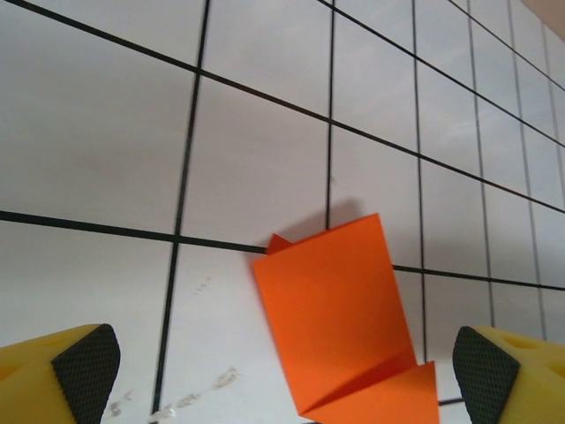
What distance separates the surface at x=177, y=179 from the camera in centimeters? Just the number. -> 18.8
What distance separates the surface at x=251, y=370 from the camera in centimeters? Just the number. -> 19.2
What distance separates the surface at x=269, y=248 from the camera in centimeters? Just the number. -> 21.1
